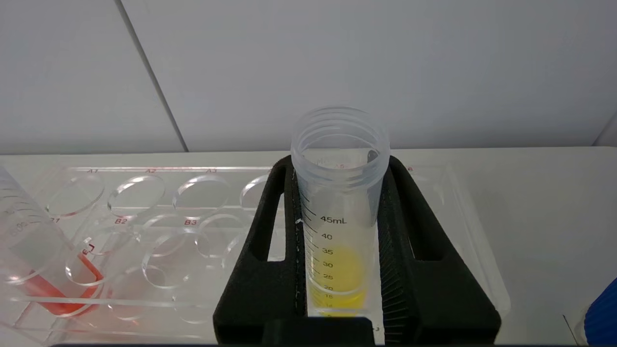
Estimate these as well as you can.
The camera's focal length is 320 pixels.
[INFO] range to the spot at pixel 577,111: 27.5 centimetres
[INFO] greater camera distance (the spot at pixel 483,196, the spot at pixel 73,156): The spot at pixel 73,156
[INFO] measured depth of the spot at pixel 478,112: 27.9 centimetres
[INFO] the spot at pixel 586,158 distance to camera: 26.8 centimetres
[INFO] camera range to the spot at pixel 133,181: 28.6 centimetres
[INFO] the spot at pixel 341,259 depth estimate: 13.6 centimetres
